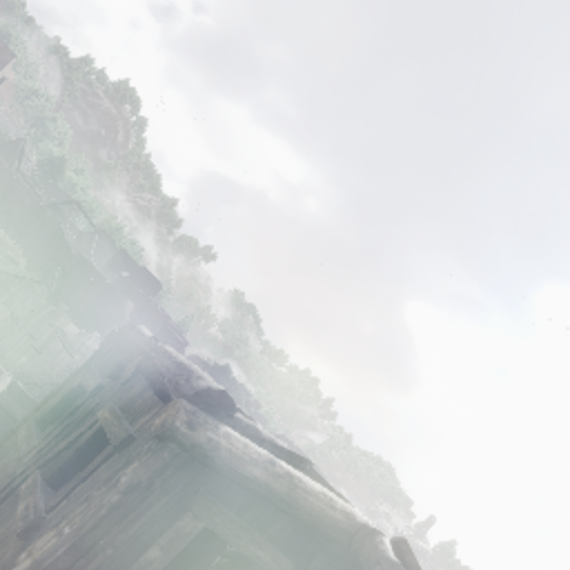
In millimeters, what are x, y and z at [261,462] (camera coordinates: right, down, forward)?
(-256, 1722, 6700)

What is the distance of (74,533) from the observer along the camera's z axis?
6.04m

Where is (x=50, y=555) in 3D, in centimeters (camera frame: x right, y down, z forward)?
(-211, 242, 596)

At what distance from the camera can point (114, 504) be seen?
20.1 ft

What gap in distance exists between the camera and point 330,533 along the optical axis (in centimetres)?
706

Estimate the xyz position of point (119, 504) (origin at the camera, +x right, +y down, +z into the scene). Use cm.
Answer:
(-152, 199, 613)

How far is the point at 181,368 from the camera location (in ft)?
24.5

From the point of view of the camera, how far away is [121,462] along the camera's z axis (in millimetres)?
6492

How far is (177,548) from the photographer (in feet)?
21.0

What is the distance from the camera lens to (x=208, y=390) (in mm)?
6626

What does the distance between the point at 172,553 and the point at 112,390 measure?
8.90 ft

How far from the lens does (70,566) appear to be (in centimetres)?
605

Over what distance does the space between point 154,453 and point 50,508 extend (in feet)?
4.23

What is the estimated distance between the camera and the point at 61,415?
9720 mm
